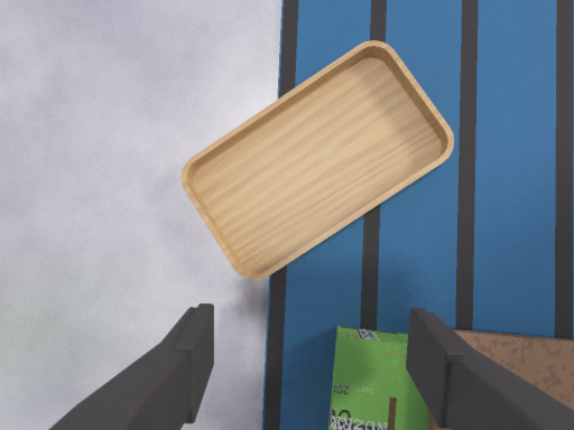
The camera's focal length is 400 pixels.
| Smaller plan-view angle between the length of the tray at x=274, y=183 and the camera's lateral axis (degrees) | 33 |
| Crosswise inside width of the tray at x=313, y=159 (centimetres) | 5 |
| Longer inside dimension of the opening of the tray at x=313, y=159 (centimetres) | 10 |
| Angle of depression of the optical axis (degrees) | 84 |
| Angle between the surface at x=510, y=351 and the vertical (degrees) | 81 |
